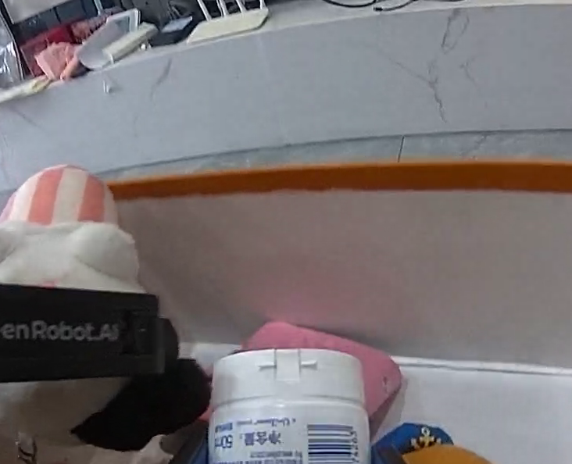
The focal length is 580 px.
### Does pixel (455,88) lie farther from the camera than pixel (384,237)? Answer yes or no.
Yes.

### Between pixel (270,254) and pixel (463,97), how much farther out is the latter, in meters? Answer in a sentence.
The depth offset of pixel (463,97) relative to pixel (270,254) is 0.98 meters.

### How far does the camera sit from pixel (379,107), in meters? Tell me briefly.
Pixel (379,107) appears at a camera distance of 1.32 meters.

